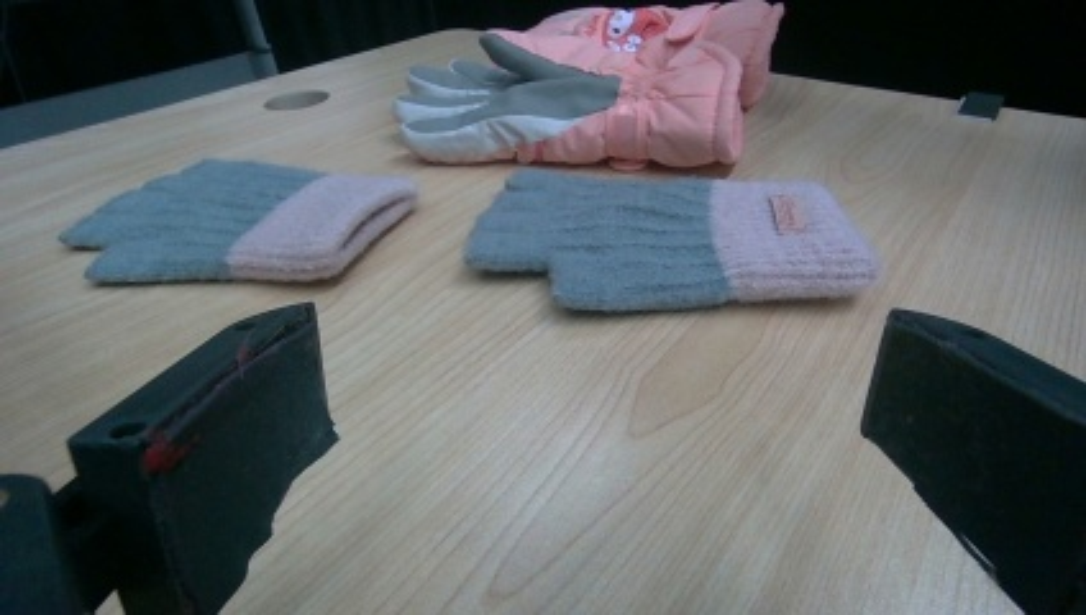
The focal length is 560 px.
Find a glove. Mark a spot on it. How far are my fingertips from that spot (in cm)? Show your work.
Where the fingertips would meet: at (592, 317), depth: about 11.2 cm
Glove: at (229, 221), depth: about 25.7 cm
Forward = object depth - fingertip depth = 25.7 - 11.2 = 14.5 cm
Right of the fingertips: about -15.6 cm
Down from the fingertips: about -4.2 cm
Distance = sqrt(forward^2 + right^2 + down^2) = sqrt(14.5^2 + (-15.6)^2 + (-4.2)^2) = 21.7 cm
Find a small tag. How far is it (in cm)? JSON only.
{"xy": [790, 221], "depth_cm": 22.4}
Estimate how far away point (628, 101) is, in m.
0.296
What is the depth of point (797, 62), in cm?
50.4
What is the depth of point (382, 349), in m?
0.197
